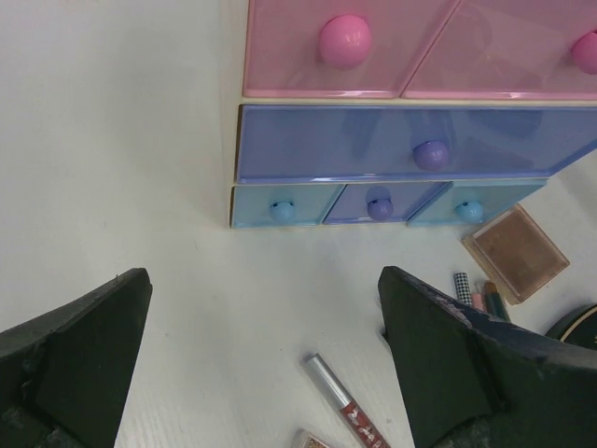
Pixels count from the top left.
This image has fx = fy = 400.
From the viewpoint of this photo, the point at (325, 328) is 12.2 inches away.
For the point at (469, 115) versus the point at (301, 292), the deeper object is the point at (301, 292).
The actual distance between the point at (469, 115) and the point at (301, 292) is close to 6.8 inches.
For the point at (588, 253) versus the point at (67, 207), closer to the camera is the point at (67, 207).
